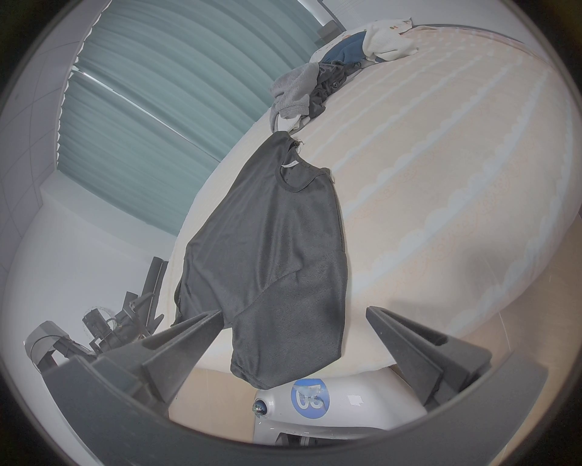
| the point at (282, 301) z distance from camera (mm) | 171 |
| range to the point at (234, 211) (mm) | 391 |
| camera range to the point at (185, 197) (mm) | 1851 |
